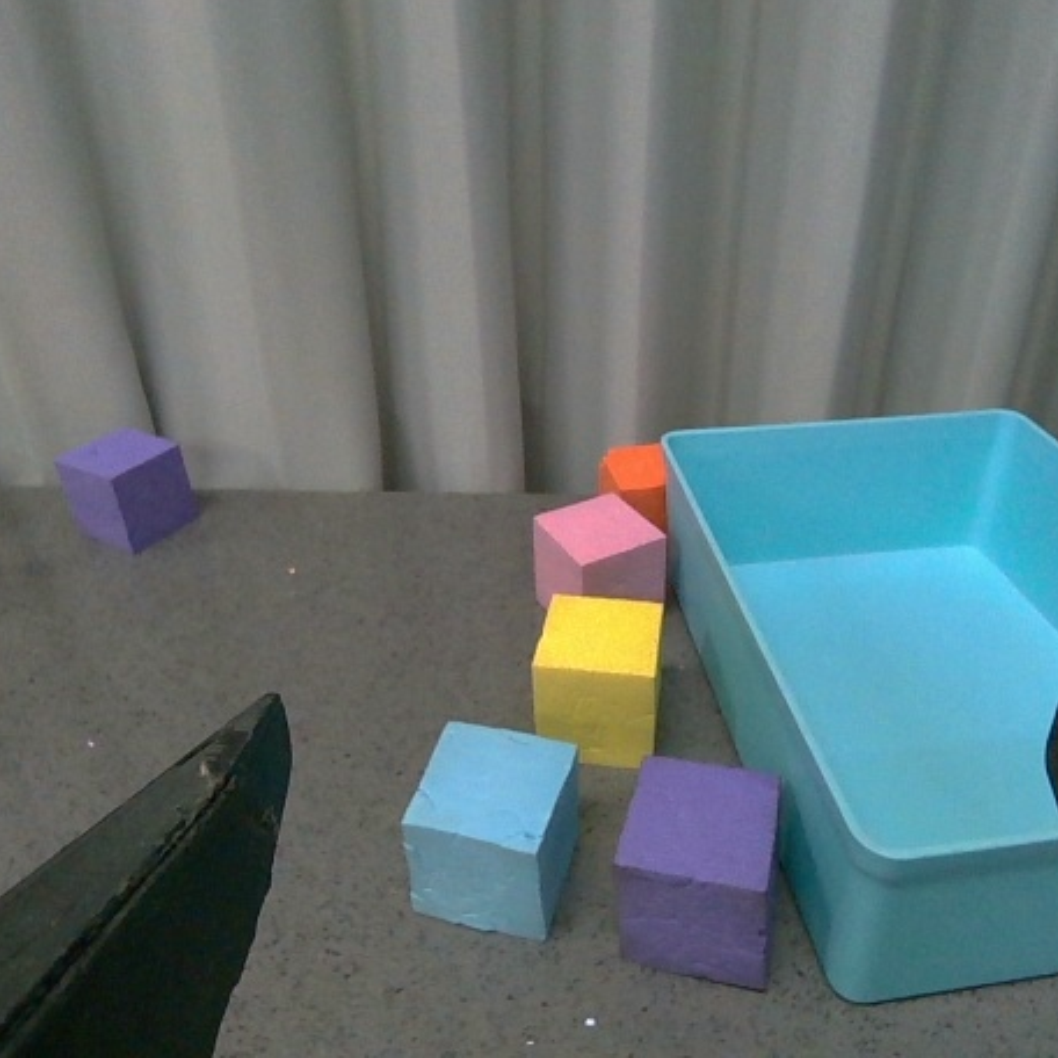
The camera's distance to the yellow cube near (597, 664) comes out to 44.2 centimeters.
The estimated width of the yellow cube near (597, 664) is 6.0 centimeters.
